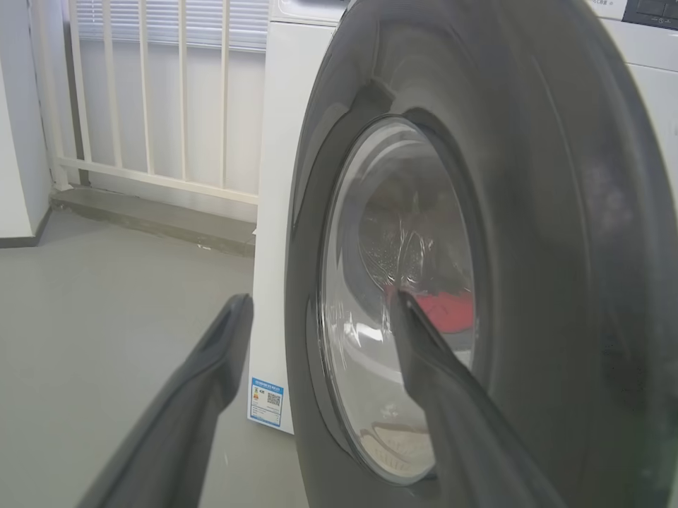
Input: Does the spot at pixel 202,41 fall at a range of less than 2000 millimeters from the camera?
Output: Yes.
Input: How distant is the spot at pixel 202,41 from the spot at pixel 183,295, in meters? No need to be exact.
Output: 0.95
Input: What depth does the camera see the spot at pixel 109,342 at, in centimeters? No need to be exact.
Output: 89
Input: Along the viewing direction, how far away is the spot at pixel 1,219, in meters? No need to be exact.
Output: 1.29
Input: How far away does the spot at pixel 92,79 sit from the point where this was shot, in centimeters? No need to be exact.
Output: 140
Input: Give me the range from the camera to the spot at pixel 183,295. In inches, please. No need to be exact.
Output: 46
